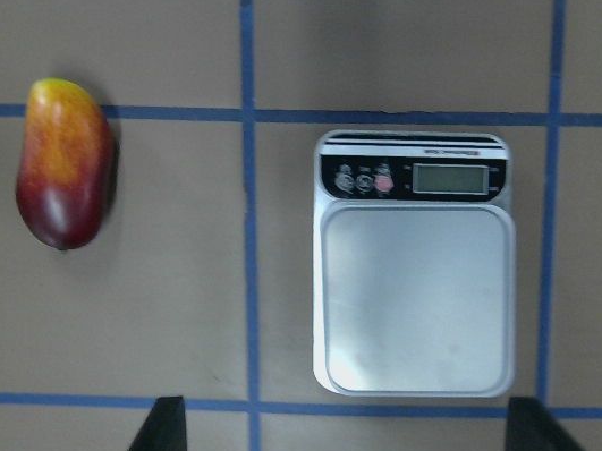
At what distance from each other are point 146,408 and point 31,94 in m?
0.27

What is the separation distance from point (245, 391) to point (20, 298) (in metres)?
0.20

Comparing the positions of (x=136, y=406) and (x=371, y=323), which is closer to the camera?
(x=371, y=323)

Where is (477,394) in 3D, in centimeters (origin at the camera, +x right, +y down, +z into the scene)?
(13.8, 13.3, 41.2)

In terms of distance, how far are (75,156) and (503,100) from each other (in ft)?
1.09

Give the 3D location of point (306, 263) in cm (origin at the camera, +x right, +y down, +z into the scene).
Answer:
(0.5, 3.1, 43.5)

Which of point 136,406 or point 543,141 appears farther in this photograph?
point 136,406

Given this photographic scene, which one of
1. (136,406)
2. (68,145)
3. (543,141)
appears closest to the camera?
(68,145)

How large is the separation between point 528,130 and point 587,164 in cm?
5.6

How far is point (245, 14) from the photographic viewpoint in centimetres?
40.7

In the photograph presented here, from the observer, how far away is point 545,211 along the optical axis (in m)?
0.43

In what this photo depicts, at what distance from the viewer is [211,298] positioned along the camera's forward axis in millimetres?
439

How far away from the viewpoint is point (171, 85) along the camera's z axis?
0.41 meters

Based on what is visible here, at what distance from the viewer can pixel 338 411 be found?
454 mm

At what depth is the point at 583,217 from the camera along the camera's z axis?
0.43 metres

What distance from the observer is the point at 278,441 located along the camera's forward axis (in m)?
0.46

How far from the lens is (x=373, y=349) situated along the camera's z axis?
0.41 metres

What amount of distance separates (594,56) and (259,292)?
0.32m

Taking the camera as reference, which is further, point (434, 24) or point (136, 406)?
point (136, 406)

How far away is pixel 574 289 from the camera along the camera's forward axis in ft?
1.44

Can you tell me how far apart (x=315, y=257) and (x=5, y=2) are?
0.31 metres

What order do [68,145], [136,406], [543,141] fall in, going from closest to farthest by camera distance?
[68,145]
[543,141]
[136,406]

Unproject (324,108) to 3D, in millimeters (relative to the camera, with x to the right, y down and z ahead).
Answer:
(19, -92, 418)
